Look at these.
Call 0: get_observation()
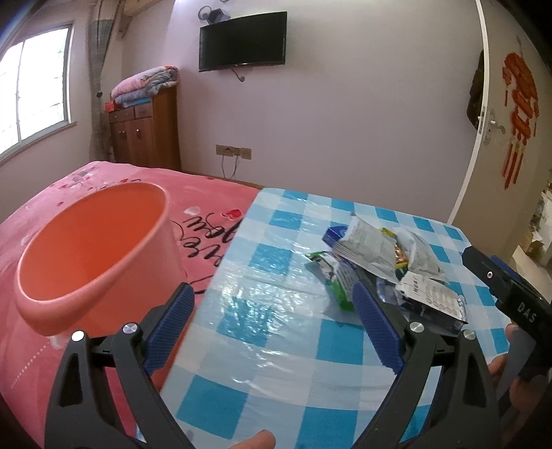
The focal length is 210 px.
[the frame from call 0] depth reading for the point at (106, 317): 109 millimeters.
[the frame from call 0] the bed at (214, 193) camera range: 697 millimeters.
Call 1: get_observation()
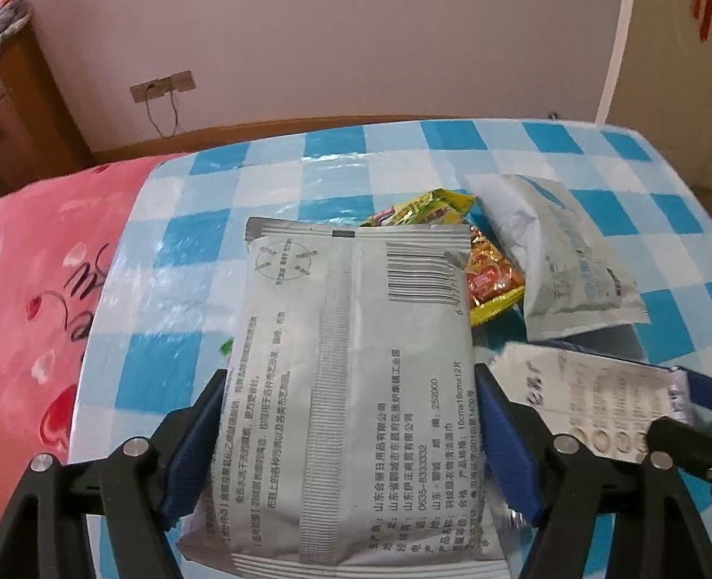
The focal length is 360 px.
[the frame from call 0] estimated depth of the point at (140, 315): 144 millimeters.
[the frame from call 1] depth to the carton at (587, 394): 137 millimeters.
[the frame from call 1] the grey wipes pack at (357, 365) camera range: 101 millimeters.
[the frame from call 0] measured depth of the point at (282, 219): 402 millimeters.
